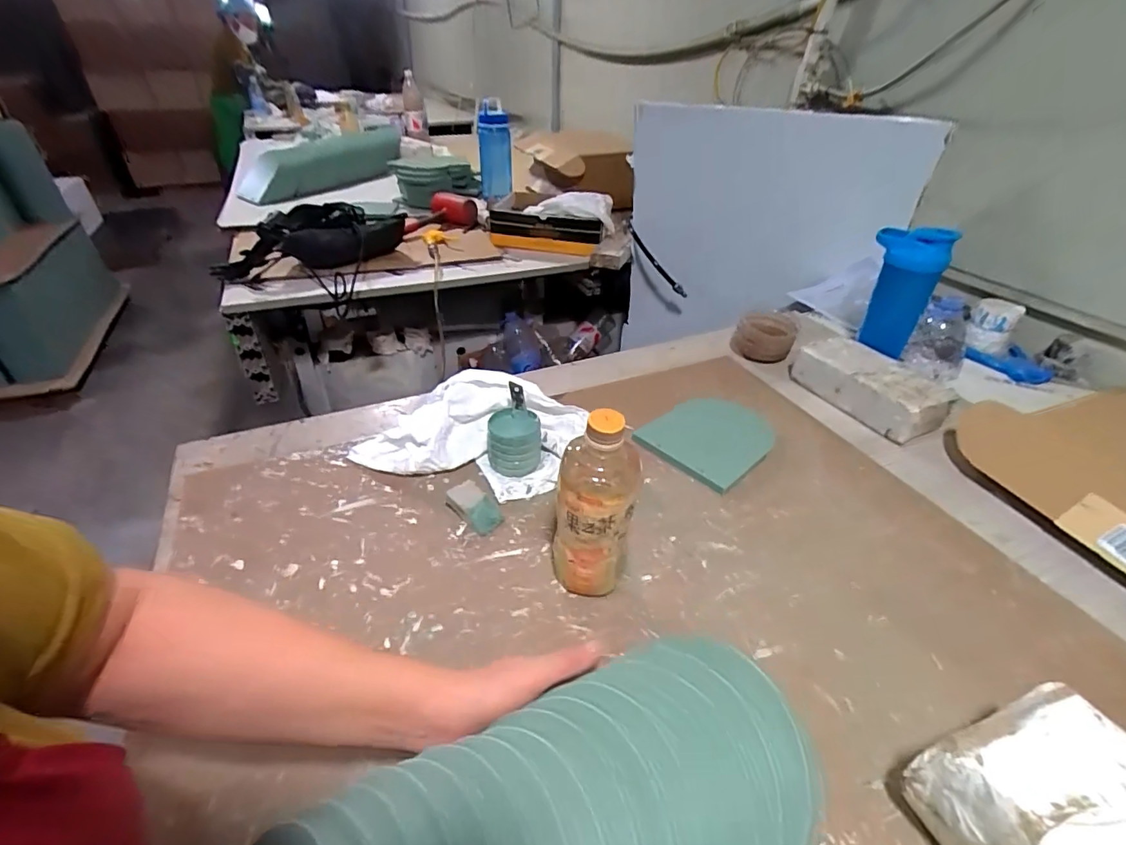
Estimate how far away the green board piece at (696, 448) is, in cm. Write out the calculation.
Opposite edges: (632, 434), (774, 443)
Actual size ~ 19.6 cm
Size in pixels = sqrt((774 - 632)**2 + (443 - 434)**2) = 142 px
Focal length ~ 510 px
Distance from the camera = focal length * actual size / size in pixels = 510 * 19.6 / 142 = 70.4 cm
